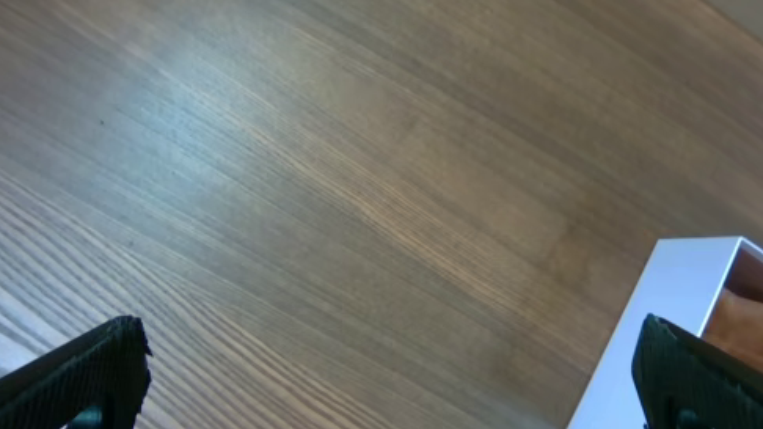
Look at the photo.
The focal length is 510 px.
[request] fingertips to the brown plush at pixel (754, 332) under 27 centimetres? Return JSON.
[reply] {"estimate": false}
